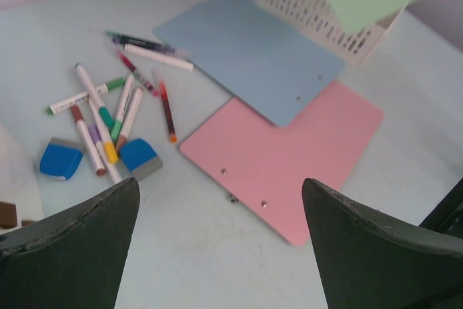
Projected onto the approach axis, the distance from the fingertips to the blue sheet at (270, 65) comes to 0.37 m.
To be in line with the blue sheet, the fingertips should slide 0.09 m to the right.
Relative to the gripper, the pink folder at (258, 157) is on the right.
